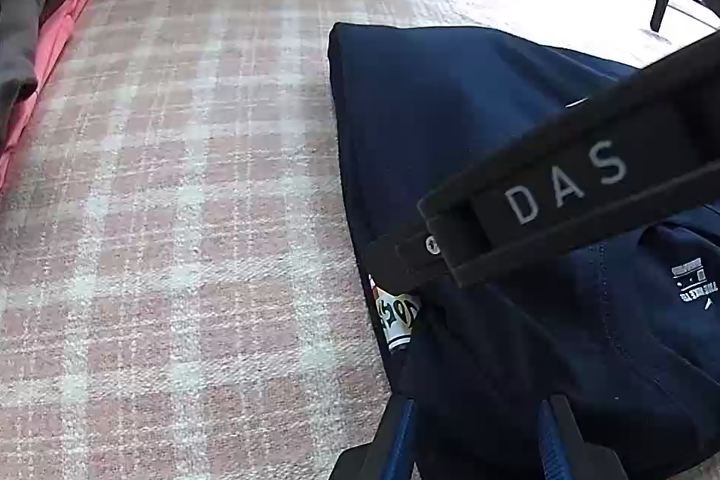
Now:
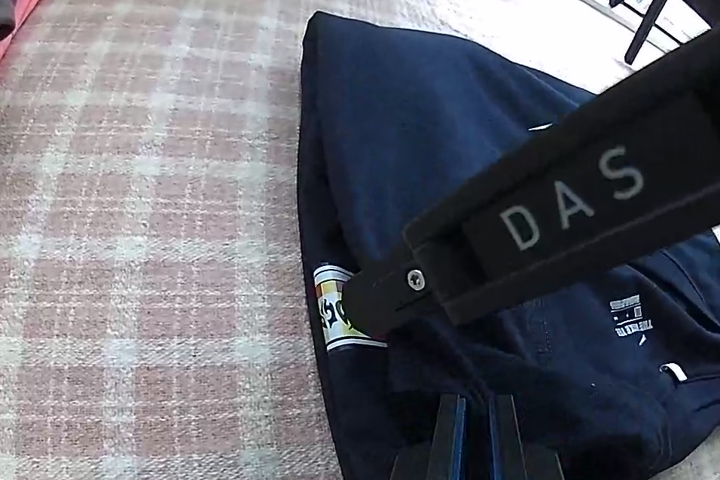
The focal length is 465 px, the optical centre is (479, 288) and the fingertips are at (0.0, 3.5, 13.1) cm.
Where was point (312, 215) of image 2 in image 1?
[358, 219]
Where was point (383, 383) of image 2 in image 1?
[445, 377]
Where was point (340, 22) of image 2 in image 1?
[360, 30]
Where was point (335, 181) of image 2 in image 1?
[368, 182]
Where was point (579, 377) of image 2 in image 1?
[646, 349]
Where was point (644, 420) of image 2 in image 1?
[713, 382]
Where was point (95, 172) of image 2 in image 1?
[140, 209]
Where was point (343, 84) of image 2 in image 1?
[369, 90]
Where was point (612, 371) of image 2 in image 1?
[679, 339]
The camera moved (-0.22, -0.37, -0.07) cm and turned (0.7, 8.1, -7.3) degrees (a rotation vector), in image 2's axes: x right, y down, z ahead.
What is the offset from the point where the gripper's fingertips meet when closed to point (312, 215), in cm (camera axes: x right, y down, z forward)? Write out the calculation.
In image 1: (358, 219)
Lens distortion: too large to triangulate
Depth by eye ~ 15.8 cm
Right of the camera ~ -6.0 cm
Down from the camera ~ -2.6 cm
Offset = (right, down, depth) - fingertips = (-6.0, -2.6, 15.8) - (0.0, 3.5, 13.1) = (-6.0, -6.1, 2.7) cm
Is that point where the fingertips would close? no
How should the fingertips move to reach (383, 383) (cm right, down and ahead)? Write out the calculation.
In image 1: (445, 377)
Lens distortion: too large to triangulate
Depth by eye ~ 13.7 cm
Right of the camera = (x - centre x) * depth / focal length = (383 - 479) * 13.7 / 465 = -2.8 cm
Down from the camera = (y - centre y) * depth / focal length = (383 - 288) * 13.7 / 465 = 2.8 cm
Offset = (right, down, depth) - fingertips = (-2.8, 2.8, 13.7) - (0.0, 3.5, 13.1) = (-2.8, -0.7, 0.6) cm
Is that point where the fingertips would close? maybe
